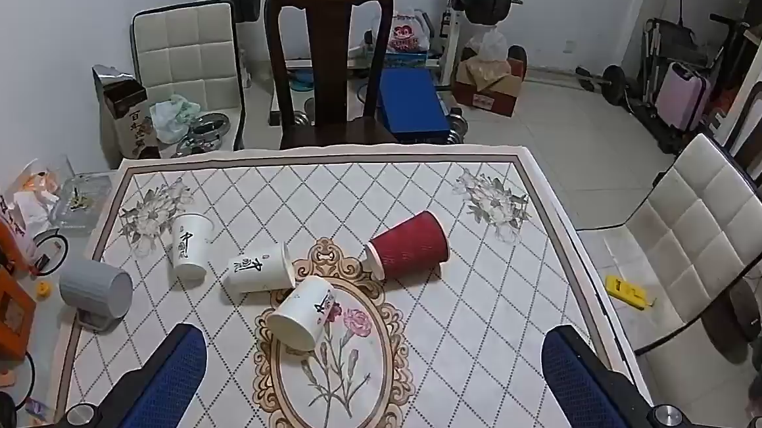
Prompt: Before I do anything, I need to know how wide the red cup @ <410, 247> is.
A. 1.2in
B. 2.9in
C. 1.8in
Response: B.

